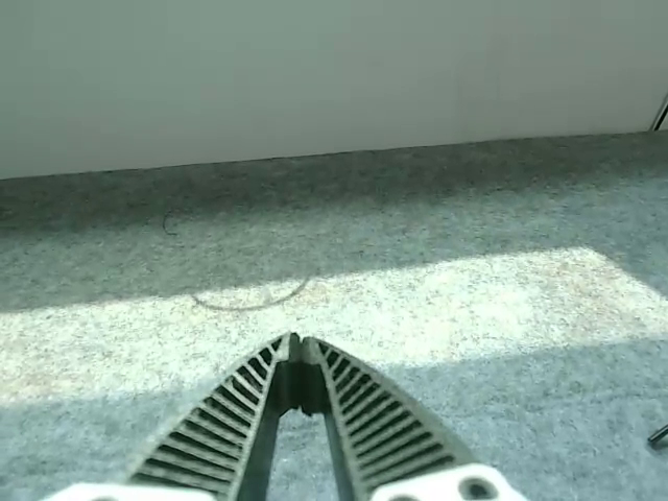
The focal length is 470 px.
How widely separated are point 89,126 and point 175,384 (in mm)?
276

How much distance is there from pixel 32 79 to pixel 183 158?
0.130 m

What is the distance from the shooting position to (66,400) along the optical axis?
248 millimetres

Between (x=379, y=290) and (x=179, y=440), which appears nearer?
(x=179, y=440)

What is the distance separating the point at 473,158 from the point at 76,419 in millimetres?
381

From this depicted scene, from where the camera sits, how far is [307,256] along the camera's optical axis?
0.341 meters

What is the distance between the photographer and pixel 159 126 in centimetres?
42.6

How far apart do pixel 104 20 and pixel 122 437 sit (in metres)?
0.310

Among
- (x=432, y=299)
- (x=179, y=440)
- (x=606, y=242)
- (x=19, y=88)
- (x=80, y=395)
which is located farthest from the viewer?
(x=19, y=88)

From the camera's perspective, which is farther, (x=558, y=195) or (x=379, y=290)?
(x=558, y=195)

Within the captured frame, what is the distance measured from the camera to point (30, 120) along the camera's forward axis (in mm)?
403

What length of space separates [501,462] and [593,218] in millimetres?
235

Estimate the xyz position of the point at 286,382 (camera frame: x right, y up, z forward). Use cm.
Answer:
(-1.4, -3.1, 11.2)

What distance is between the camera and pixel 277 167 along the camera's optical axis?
1.460 feet

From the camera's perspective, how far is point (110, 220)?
0.378 metres

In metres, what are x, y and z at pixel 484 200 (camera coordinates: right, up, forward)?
(0.117, 0.042, 0.397)

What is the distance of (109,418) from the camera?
0.789 feet

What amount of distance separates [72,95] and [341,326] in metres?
0.307

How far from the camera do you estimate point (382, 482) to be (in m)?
0.076

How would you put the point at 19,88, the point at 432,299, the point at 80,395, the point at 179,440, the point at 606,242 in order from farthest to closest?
the point at 19,88 > the point at 606,242 > the point at 432,299 > the point at 80,395 > the point at 179,440

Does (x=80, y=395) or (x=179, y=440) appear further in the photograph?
(x=80, y=395)

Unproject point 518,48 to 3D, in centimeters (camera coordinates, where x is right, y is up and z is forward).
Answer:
(15.7, 18.5, 43.0)

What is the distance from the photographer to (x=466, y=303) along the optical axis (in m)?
0.303
